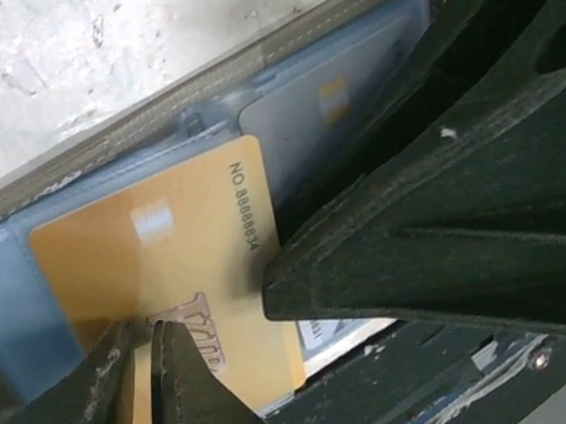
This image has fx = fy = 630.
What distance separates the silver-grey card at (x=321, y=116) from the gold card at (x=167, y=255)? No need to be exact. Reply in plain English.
Roughly 0.06 m.
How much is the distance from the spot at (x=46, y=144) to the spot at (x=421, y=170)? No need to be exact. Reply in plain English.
About 0.08 m.
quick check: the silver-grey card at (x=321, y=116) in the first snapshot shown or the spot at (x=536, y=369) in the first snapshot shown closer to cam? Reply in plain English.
The silver-grey card at (x=321, y=116) in the first snapshot shown.
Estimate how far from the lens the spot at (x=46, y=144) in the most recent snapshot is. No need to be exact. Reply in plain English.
Roughly 0.13 m.
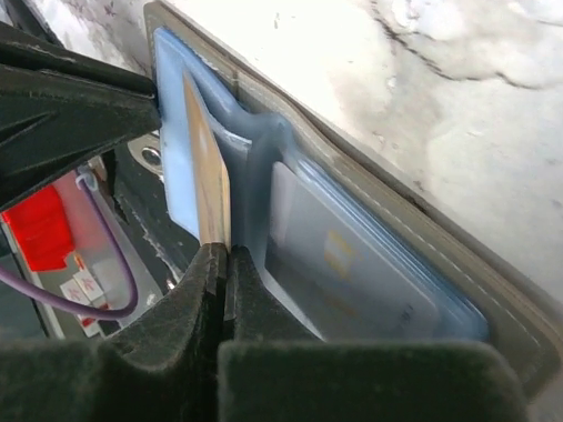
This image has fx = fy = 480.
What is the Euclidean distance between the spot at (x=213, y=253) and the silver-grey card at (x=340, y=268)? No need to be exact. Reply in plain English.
~0.03 m
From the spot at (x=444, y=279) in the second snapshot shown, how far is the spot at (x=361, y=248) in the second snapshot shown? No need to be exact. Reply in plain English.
Just about 0.02 m.
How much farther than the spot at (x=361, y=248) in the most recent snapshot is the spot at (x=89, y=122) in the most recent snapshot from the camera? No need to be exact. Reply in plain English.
About 0.05 m further away.
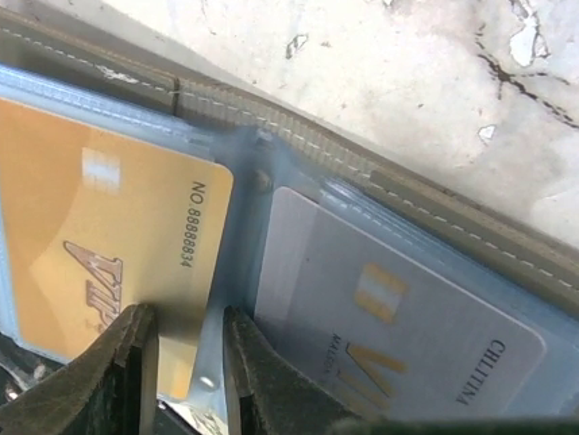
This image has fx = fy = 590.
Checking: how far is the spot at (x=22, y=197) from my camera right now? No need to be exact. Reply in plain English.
The depth is 0.13 m.
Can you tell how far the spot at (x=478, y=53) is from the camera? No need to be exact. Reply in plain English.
Looks like 0.09 m.
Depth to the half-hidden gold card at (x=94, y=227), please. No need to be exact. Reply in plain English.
Depth: 0.13 m.
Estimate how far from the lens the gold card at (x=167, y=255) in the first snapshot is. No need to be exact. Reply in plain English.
0.14 m.
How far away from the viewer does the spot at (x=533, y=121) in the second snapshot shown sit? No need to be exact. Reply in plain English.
Roughly 0.08 m from the viewpoint.
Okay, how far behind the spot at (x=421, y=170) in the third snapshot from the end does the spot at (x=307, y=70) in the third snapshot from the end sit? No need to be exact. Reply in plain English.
Looks like 0.03 m.
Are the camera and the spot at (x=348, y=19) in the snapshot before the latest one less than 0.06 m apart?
no
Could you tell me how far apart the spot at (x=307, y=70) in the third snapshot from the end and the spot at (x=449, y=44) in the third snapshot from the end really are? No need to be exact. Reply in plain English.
It's about 0.04 m.
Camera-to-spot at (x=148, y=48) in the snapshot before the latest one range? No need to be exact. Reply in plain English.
Depth: 0.18 m.
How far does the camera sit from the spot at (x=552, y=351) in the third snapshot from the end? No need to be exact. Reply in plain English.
It's roughly 0.34 m from the lens.
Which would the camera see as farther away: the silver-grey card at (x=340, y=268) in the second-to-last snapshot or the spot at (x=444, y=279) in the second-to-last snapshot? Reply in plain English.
The silver-grey card at (x=340, y=268) in the second-to-last snapshot is further.
